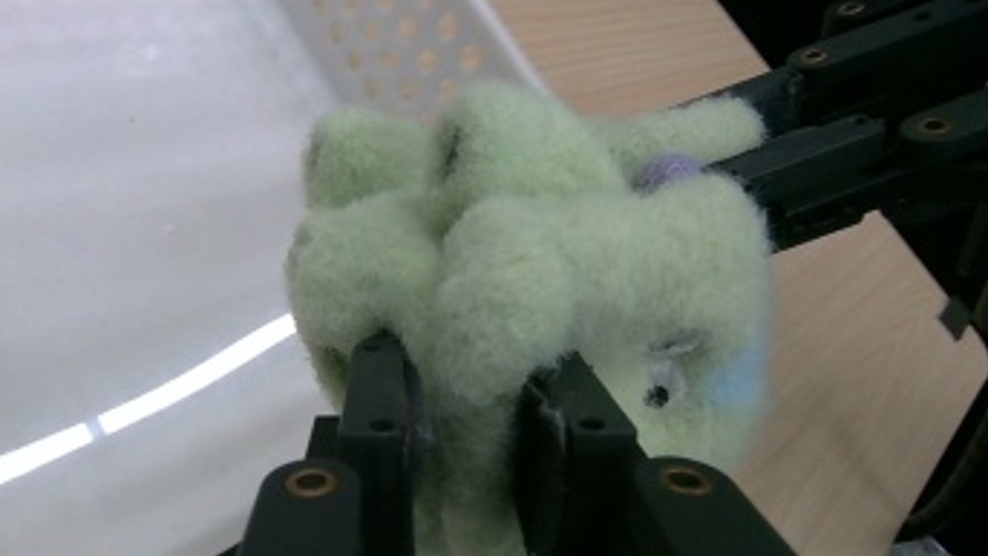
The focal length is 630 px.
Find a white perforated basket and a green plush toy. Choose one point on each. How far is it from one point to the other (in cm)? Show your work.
White perforated basket: at (56, 136), depth: about 21.6 cm
Green plush toy: at (525, 234), depth: about 8.3 cm
Gap across the image: about 14.9 cm
Depth gap = 21.6 - 8.3 = 13.3 cm
Straight-line distance = sqrt(gap across the image^2 + depth gap^2) = sqrt(14.9^2 + 13.3^2) = 20.0 cm
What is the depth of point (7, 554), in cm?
16.2
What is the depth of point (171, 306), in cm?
20.9
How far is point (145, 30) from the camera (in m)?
0.251
